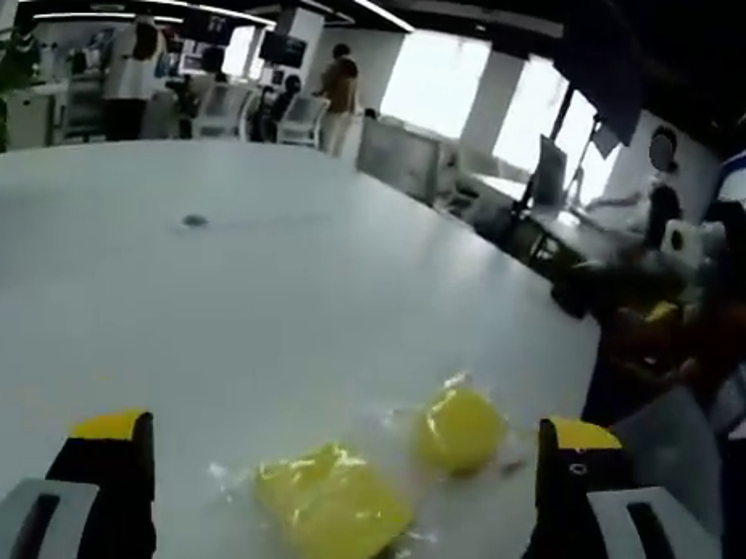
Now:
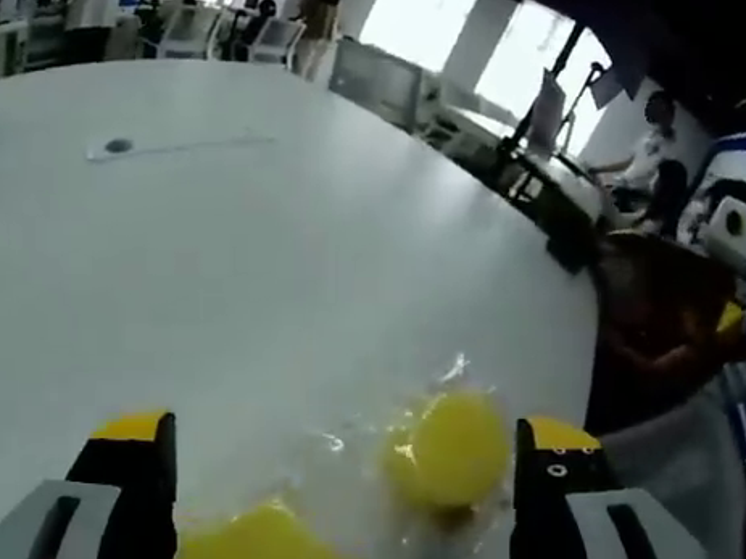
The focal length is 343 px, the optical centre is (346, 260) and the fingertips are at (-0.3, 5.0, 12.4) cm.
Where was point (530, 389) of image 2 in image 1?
[531, 400]
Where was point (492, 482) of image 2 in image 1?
[493, 454]
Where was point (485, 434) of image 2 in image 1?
[486, 417]
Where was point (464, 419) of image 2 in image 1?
[468, 404]
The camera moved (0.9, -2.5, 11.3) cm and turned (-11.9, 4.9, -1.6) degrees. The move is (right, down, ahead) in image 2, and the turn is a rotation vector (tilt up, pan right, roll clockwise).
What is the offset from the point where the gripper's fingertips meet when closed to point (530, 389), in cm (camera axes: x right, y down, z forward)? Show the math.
Same point in image 1: (531, 400)
Lens distortion: too large to triangulate
Depth ≈ 28.4 cm
Right of the camera ≈ 18.1 cm
Down from the camera ≈ 12.6 cm
From the fingertips = (right, down, depth) - fingertips = (18.1, 12.6, 28.4) - (-0.3, 5.0, 12.4) = (18.4, 7.6, 16.0) cm
Between the fingers? no
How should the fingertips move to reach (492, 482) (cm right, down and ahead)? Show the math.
Same point in image 1: (493, 454)
Lens distortion: too large to triangulate
Depth ≈ 15.5 cm
Right of the camera ≈ 8.5 cm
Down from the camera ≈ 12.9 cm
From the fingertips = (right, down, depth) - fingertips = (8.5, 12.9, 15.5) - (-0.3, 5.0, 12.4) = (8.8, 7.9, 3.1) cm
Between the fingers? no
